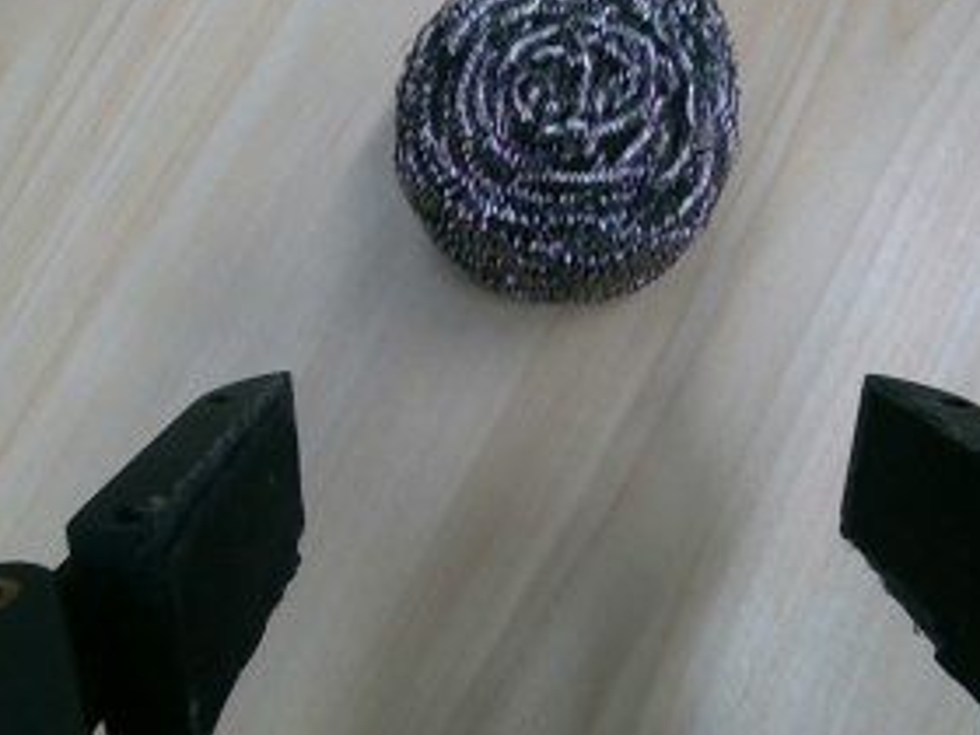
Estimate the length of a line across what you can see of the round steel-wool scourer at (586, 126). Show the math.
Physical size ≈ 5.5 cm
Opposite edges: (397, 126), (736, 126)
Size in pixels = 736 - 397 = 339 px
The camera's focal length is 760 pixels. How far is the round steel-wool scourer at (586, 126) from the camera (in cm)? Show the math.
Distance = focal length * physical size / size in pixels = 760 * 5.5 / 339 = 12.3 cm
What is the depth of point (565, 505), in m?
0.15
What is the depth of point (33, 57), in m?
0.16
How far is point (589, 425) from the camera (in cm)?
14.9
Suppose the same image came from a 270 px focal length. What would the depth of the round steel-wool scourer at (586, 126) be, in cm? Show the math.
Distance = focal length * physical size / size in pixels = 270 * 5.5 / 339 = 4.4 cm
